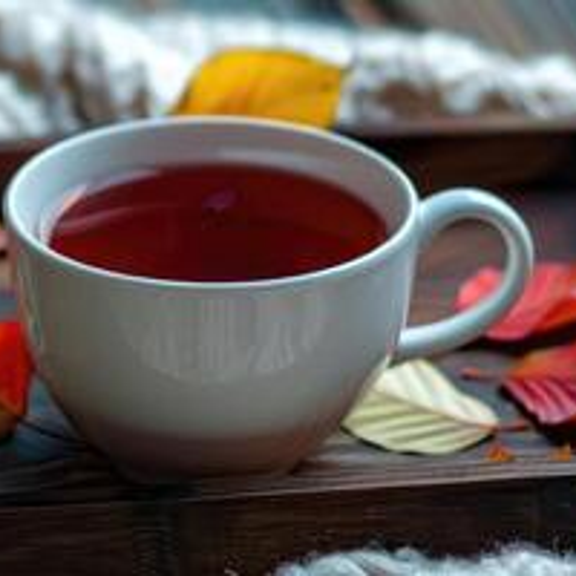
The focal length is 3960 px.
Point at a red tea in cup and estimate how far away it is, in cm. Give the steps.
Location: (217, 223)
Opposite edges: (53, 226), (384, 226)
Apparent size = 384 - 53 = 331 px
Physical size: about 7.2 cm
Distance = focal length * physical size / apparent size = 3960 * 7.2 / 331 = 86.1 cm
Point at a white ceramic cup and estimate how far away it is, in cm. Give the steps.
Location: (231, 332)
Opposite edges: (30, 326), (531, 263)
Apparent size = sqrt((531 - 30)^2 + (326 - 263)^2) = 505 px
Physical size: about 10.6 cm
Distance = focal length * physical size / apparent size = 3960 * 10.6 / 505 = 83.1 cm
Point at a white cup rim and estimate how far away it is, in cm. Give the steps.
Location: (214, 122)
Opposite edges: (4, 197), (416, 208)
Apparent size = sqrt((416 - 4)^2 + (208 - 197)^2) = 412 px
Physical size: about 8.9 cm
Distance = focal length * physical size / apparent size = 3960 * 8.9 / 412 = 85.5 cm
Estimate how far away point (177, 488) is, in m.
0.835
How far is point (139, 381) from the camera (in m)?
0.831
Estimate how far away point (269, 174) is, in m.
0.875
